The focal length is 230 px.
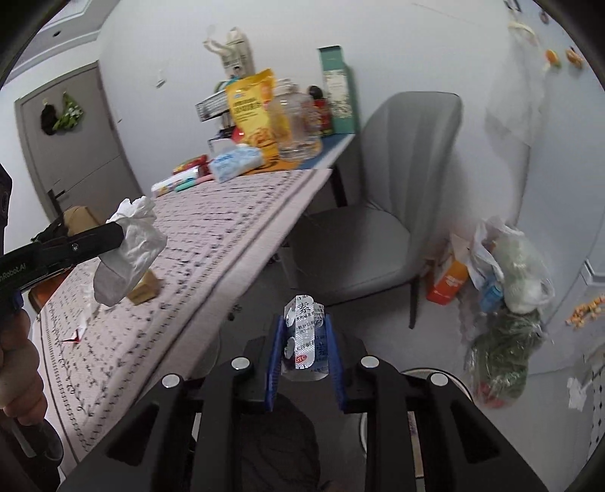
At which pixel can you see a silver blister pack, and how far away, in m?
(304, 340), 0.105 m

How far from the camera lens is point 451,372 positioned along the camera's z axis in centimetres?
70.6

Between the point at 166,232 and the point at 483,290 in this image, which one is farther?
the point at 483,290

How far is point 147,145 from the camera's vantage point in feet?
4.193

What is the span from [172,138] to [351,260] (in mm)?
1340

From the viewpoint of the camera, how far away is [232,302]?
0.241 m

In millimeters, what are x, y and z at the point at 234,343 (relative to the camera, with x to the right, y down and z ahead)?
(-337, 414, 1066)

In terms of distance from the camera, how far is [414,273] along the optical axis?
24.77 inches

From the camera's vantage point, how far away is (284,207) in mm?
371

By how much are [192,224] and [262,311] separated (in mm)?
852

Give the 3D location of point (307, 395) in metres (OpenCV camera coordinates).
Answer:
(0.021, 0.535, 0.809)

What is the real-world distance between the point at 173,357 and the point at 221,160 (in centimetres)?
50.9

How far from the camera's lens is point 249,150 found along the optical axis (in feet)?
1.877

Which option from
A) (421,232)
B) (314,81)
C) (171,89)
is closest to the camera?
(421,232)

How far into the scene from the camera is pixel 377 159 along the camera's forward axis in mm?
765

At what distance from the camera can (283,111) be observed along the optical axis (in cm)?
49.3

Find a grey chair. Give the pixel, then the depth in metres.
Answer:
(385, 211), 0.844 metres

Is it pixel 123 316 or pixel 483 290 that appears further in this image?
pixel 483 290

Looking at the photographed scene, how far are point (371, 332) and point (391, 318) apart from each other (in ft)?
0.385
